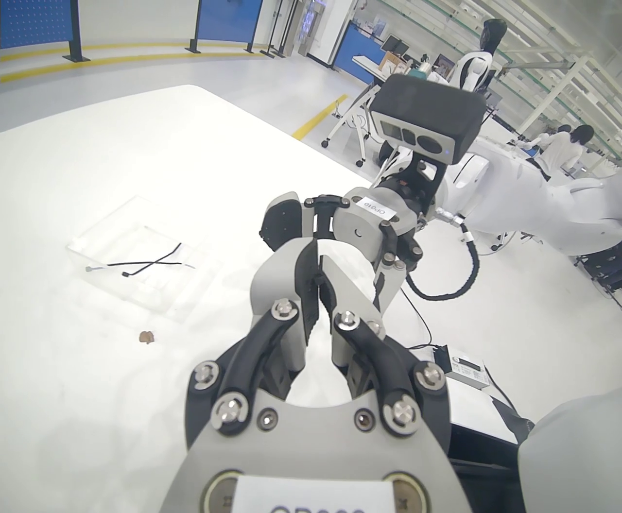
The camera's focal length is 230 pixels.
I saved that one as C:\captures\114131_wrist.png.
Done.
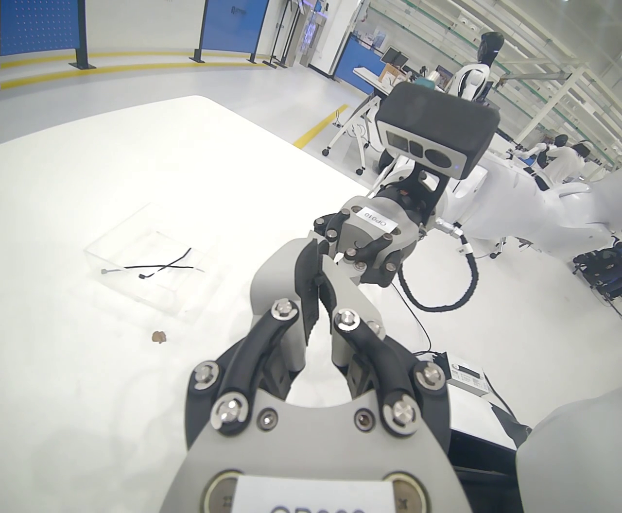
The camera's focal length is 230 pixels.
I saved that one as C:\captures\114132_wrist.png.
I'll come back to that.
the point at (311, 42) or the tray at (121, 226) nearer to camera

The tray at (121, 226)

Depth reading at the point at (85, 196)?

0.9 ft

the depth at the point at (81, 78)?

5.3 ft

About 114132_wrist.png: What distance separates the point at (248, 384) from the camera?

0.2 ft

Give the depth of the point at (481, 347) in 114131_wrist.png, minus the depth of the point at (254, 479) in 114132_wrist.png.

4.6 ft

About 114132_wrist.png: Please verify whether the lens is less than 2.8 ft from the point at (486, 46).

Nope

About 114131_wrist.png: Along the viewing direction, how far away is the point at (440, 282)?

5.5 ft

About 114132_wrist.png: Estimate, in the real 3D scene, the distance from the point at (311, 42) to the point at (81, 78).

14.5 ft

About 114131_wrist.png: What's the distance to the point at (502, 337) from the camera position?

5.2 ft

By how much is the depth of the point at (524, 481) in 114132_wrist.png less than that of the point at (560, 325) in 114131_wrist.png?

5.7 ft

